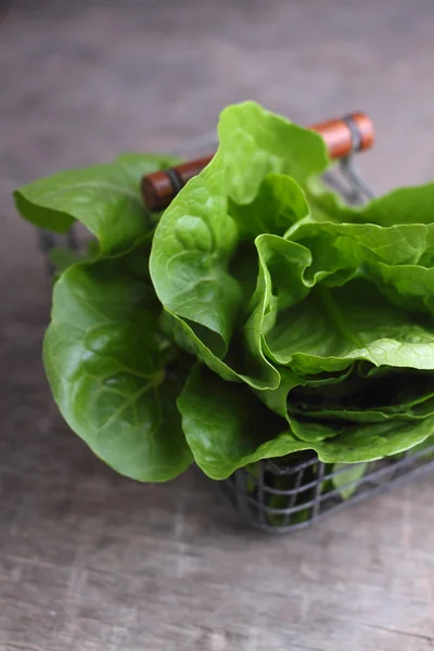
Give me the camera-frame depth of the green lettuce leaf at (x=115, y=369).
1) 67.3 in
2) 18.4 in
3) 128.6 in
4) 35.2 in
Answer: 2
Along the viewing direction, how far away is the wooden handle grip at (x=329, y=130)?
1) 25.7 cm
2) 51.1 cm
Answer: 2
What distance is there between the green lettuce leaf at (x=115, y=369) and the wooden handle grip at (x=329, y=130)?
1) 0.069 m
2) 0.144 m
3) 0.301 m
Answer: 2
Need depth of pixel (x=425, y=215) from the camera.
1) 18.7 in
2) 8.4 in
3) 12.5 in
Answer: 1
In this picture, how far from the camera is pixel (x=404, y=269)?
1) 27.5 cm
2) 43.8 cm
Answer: 2
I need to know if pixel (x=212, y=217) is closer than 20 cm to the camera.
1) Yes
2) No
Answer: 2
